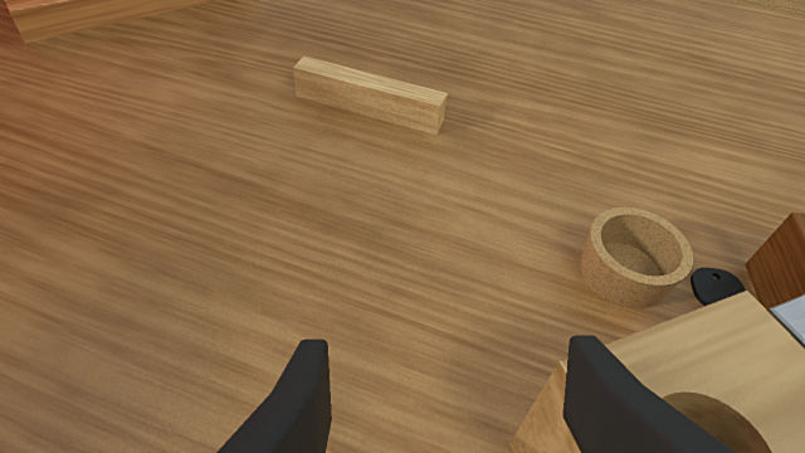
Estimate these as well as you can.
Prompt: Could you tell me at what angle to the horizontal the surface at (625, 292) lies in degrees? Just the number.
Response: 84

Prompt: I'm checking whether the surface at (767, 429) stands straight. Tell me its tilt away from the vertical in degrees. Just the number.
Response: 89

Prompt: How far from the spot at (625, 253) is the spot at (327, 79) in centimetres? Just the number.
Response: 20.1

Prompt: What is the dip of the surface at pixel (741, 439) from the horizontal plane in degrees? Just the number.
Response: 90

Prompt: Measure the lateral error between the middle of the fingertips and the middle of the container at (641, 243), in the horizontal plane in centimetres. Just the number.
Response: 15.5

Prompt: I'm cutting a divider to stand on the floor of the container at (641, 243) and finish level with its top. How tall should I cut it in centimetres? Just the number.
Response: 2.0

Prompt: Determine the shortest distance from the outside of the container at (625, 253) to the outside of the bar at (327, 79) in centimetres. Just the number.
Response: 11.3

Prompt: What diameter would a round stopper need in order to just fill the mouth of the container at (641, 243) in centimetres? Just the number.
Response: 3.8

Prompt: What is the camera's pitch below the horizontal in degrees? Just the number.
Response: 48

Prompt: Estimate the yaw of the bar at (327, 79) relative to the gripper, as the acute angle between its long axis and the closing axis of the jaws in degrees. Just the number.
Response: 21

